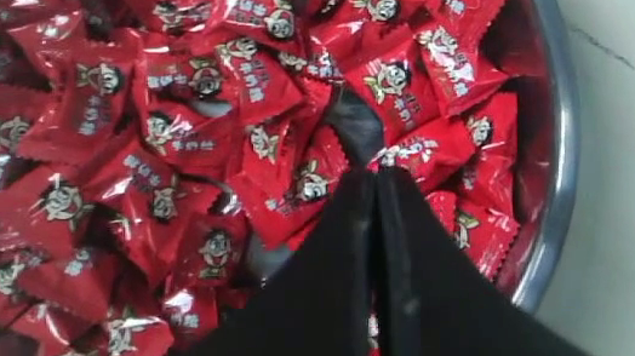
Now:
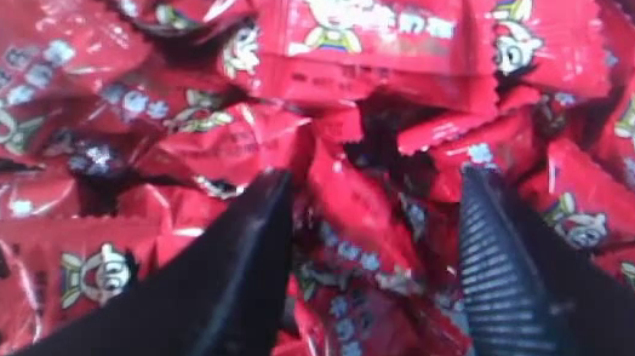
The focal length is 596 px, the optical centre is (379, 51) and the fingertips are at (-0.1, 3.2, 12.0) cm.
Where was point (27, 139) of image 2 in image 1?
out of view
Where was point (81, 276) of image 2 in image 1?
[88, 75]
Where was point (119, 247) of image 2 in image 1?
[111, 65]
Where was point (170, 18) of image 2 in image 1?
out of view
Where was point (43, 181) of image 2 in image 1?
[63, 15]
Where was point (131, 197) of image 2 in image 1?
[117, 33]
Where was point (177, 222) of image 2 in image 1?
[146, 46]
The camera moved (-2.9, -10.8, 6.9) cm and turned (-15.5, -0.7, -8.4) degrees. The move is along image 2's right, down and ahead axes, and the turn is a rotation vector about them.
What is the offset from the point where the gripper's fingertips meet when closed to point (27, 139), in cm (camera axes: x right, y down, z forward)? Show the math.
Same point in image 1: out of view, so can't triangulate
Depth ≈ 11.4 cm
Right of the camera = (x - centre x) × depth / focal length = (27 - 379) × 11.4 / 596 = -6.7 cm
Down from the camera = (y - centre y) × depth / focal length = (139 - 51) × 11.4 / 596 = 1.7 cm
Offset = (right, down, depth) - fingertips = (-6.7, 1.7, 11.4) - (-0.1, 3.2, 12.0) = (-6.6, -1.5, -0.6) cm
Between the fingers? no
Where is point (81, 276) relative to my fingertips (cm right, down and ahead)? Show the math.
Same point in image 1: (88, 75)
Lens distortion: small
Without the rotation = (88, 75) rotated by (15.5, 0.7, 8.4) degrees = (98, -132)
Disparity in y = -132 - 276 = -408 px
Pixels from centre = -132 - 51 = -183 px
Depth = (focal length × move down - pixels from centre × move ahead) / disparity = (596 × (-10.8) - (-183) × 6.9) / (-408) = (-6436.8 - (-1262.7)) / (-408) = -5174.1 / (-408) = 12.7 cm
Right of the camera = (x - centre x) × depth / focal length = (81 - 379) × 12.7 / 596 = -6.3 cm
Down from the camera = (y - centre y) × depth / focal length = (276 - 51) × 12.7 / 596 = 4.8 cm
Offset = (right, down, depth) - fingertips = (-6.3, 4.8, 12.7) - (-0.1, 3.2, 12.0) = (-6.2, 1.6, 0.7) cm
Between the fingers? no
